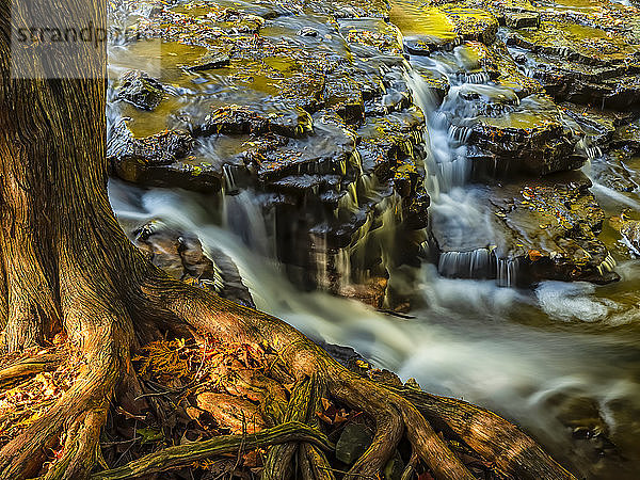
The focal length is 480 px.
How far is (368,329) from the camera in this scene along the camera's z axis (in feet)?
21.8

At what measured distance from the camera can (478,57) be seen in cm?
1133

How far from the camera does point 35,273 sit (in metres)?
3.40

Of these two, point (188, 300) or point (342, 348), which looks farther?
point (342, 348)

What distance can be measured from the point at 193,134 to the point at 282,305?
2612mm

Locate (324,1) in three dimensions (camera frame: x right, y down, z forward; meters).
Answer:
(0.13, -6.24, 12.66)

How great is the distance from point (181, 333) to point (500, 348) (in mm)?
4794

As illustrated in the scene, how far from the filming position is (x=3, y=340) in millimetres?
3486

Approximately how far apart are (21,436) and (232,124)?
4.89 meters

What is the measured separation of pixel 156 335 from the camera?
369 centimetres

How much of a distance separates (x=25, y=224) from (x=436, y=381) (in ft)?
15.7

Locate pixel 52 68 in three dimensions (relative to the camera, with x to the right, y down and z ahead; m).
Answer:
(-1.62, -1.04, 2.93)

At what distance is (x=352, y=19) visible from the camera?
1166 cm

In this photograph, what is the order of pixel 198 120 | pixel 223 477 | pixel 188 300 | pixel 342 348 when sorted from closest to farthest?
pixel 223 477 → pixel 188 300 → pixel 342 348 → pixel 198 120

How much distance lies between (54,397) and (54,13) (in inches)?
91.3

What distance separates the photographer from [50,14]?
2805 mm

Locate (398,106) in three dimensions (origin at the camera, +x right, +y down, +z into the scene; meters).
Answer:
(1.36, -2.33, 8.41)

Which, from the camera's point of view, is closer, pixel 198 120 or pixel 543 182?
pixel 198 120

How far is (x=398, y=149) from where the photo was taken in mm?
7477

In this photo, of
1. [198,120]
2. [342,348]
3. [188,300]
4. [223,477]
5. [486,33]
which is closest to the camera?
[223,477]

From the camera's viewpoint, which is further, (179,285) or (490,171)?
(490,171)

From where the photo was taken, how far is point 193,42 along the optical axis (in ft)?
29.6

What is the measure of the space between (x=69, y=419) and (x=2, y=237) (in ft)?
4.62
